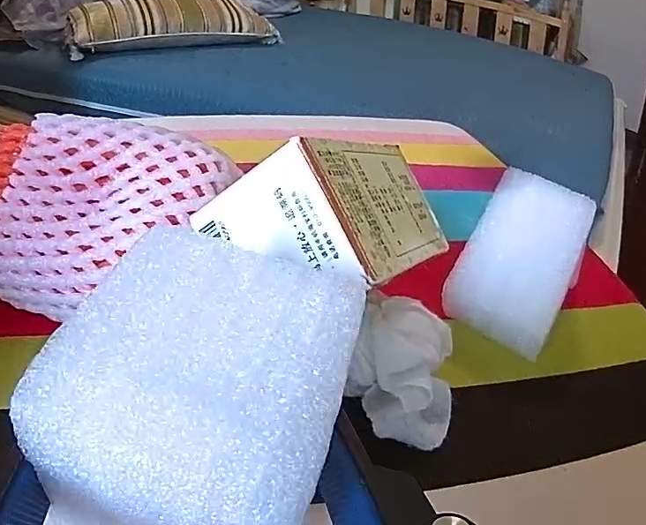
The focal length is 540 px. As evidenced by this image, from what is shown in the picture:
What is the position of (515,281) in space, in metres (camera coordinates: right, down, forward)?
(0.087, 0.007, 0.233)

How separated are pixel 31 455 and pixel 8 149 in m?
0.152

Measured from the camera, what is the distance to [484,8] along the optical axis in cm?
288.8

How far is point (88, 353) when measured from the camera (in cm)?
9.4

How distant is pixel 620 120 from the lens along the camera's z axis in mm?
1725

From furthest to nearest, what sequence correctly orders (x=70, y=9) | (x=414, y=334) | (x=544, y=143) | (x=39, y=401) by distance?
(x=70, y=9) > (x=544, y=143) > (x=414, y=334) > (x=39, y=401)

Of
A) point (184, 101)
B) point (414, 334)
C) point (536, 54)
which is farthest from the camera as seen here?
point (536, 54)

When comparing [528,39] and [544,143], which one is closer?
[544,143]

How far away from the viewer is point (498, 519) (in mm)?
167

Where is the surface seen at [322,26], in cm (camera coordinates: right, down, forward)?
(3.3, -82.7, 180.1)

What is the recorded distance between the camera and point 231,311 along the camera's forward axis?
0.363 feet

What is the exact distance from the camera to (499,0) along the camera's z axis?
2.910 meters

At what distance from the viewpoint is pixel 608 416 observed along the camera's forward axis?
0.701 ft

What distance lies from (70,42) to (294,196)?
1368 mm

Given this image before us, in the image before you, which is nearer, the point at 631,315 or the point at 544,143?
the point at 631,315

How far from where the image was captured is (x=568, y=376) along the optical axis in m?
0.233

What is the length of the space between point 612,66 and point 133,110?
353.9 centimetres

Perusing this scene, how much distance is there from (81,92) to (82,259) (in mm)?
1214

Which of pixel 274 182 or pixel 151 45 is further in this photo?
pixel 151 45

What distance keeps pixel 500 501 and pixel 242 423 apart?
0.126 metres

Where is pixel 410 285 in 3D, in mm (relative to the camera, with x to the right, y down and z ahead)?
(45, 11, 275)

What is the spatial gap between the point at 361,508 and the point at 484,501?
10.8 centimetres

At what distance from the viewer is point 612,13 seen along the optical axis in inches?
124.87
